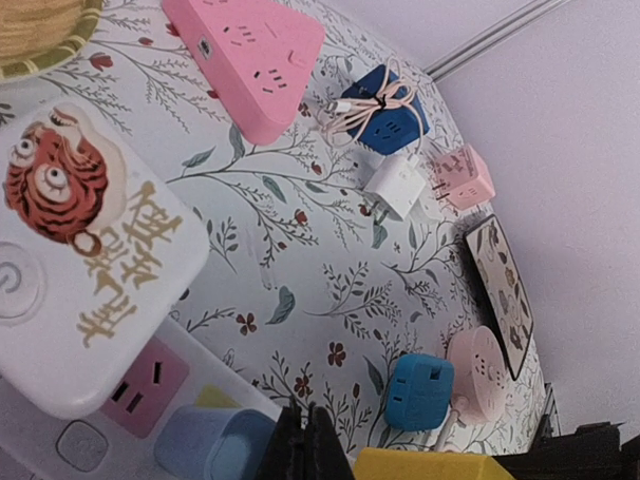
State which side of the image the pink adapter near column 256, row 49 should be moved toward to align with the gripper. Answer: right
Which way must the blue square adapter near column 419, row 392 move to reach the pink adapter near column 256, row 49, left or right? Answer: left
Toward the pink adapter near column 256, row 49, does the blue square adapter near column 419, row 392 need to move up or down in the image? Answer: up
